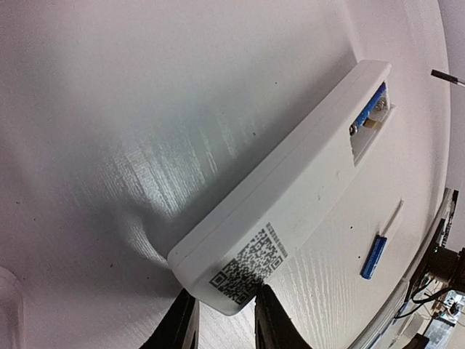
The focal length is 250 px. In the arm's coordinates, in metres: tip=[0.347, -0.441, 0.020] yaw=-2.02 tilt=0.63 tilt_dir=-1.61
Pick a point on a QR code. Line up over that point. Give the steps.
QR code: pixel (237, 280)
Where the gripper would land: (224, 298)
Error right in the picture ≈ -0.002 m
Error up in the picture ≈ 0.018 m
Picture right, in the arm's axes = (cos(yaw), sin(yaw)) = (cos(-2.02), sin(-2.02)) = (-0.434, -0.901)
Picture up, in the arm's axes = (-sin(yaw), cos(yaw)) = (0.901, -0.434)
Move = error right · picture right + error up · picture up = -0.002 · (-0.434, -0.901) + 0.018 · (0.901, -0.434) = (0.017, -0.006) m
Goal = tip + move = (0.347, -0.441) + (0.017, -0.006) = (0.364, -0.447) m
Length of the move = √(0.017² + (-0.006)²) = 0.018 m
Lined up already (within 0.02 m)? 0.018 < 0.02, so yes
